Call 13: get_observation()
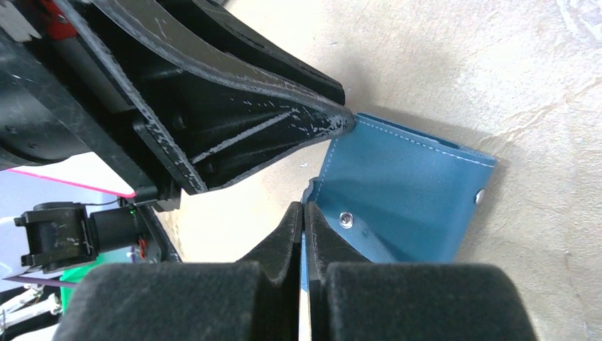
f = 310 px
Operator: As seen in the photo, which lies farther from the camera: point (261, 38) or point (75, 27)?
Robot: Point (261, 38) lies farther out.
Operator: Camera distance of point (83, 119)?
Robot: It's 9.8 cm away.
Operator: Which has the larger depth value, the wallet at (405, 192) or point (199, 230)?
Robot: Point (199, 230) is further away.
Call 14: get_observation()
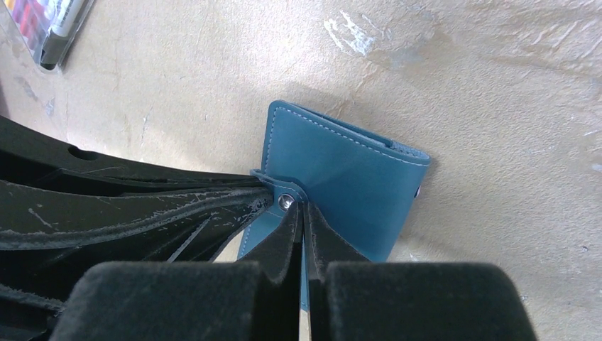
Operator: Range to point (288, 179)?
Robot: Looks like 15.5 cm.
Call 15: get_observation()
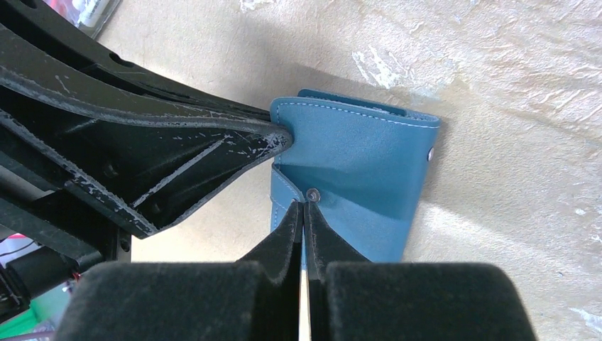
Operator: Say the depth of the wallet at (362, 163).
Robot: Maybe 14.7 cm.
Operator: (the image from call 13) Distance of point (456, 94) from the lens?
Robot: I'd estimate 13.1 cm.
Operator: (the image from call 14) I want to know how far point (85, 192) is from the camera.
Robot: It's roughly 10.3 cm from the lens.
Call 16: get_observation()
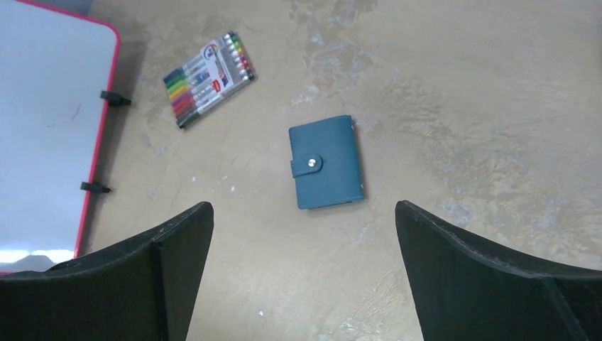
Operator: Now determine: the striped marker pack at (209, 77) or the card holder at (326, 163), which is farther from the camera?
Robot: Farther: the striped marker pack
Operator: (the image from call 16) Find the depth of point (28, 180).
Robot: Maybe 46.9 cm.
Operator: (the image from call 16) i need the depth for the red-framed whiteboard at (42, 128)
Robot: That's 47.5 cm.
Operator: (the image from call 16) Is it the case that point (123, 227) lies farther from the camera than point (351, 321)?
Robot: Yes.
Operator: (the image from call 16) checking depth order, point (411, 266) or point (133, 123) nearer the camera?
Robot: Closer: point (411, 266)
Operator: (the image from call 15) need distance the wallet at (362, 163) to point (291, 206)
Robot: Roughly 4.0 cm in a straight line.
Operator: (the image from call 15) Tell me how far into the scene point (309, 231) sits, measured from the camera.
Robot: Point (309, 231) sits about 10.3 cm away.
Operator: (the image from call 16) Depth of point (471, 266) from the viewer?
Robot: About 8.2 cm from the camera.
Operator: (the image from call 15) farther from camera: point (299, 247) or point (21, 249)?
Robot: Probably point (21, 249).
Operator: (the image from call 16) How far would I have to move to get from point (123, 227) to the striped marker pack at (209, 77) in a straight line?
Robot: About 27.4 cm, straight-line.
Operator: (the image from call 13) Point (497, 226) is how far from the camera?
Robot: The depth is 12.6 cm.
